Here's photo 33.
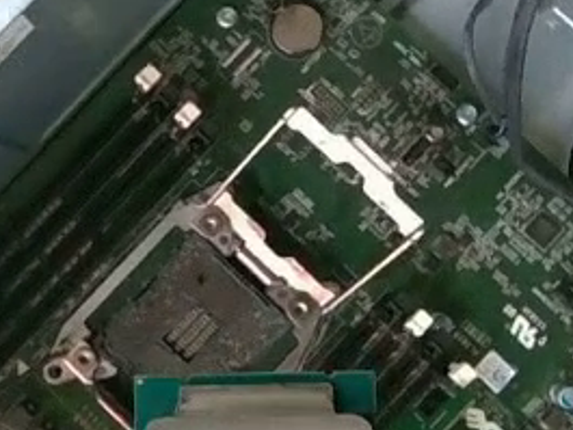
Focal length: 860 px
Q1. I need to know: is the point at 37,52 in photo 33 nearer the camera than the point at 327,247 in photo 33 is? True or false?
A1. true

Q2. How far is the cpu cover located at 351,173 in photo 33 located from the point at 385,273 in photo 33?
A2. 0.040 m

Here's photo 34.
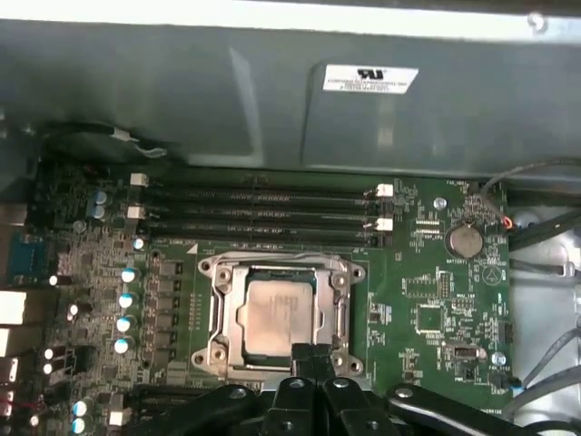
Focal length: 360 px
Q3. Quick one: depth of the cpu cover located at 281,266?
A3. 0.218 m

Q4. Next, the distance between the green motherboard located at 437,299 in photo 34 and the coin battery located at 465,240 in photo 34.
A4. 0.040 m

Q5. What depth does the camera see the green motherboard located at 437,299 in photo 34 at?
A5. 0.222 m

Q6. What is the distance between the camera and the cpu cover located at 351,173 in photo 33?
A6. 0.337 m

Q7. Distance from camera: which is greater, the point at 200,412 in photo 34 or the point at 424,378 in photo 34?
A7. the point at 424,378 in photo 34

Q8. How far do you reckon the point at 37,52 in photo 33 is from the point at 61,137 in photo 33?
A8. 0.083 m

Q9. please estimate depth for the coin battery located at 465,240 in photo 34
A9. 0.221 m

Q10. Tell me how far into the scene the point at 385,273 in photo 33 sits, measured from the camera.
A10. 0.337 m

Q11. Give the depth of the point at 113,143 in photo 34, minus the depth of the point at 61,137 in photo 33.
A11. -0.127 m

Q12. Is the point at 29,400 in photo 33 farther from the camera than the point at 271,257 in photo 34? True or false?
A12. true

